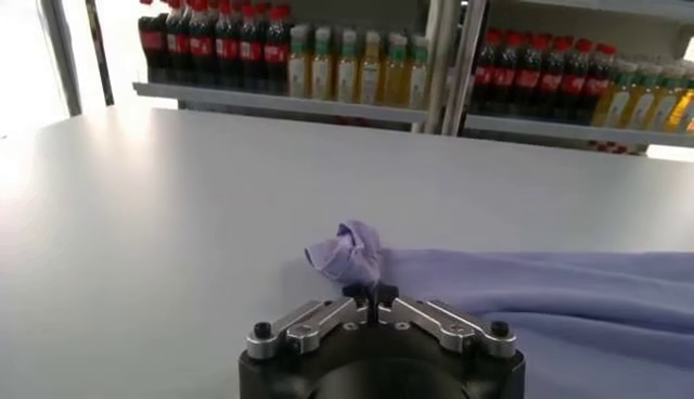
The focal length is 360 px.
Along the optical axis, the spot at pixel column 362, row 184 is offset behind the spot at pixel column 586, row 277 by 113 millimeters.
Along the optical axis, the spot at pixel column 665, row 90 is offset behind the spot at pixel column 664, row 169 by 526 millimeters.
Along the optical axis, the spot at pixel column 46, row 82 is offset behind the spot at pixel column 555, row 329 by 1454 millimeters.
The spot at pixel column 641, row 216 appears at a camera distance of 389 millimeters.
From the spot at pixel column 664, row 169 to the spot at pixel column 586, row 277 it is 406 millimeters.
The Euclidean distance from the spot at pixel column 362, row 184 to the spot at pixel column 46, row 82 measures 2040 millimeters.
The distance of the spot at pixel column 665, row 90 from the spot at pixel column 555, row 329 is about 1229 millimeters.
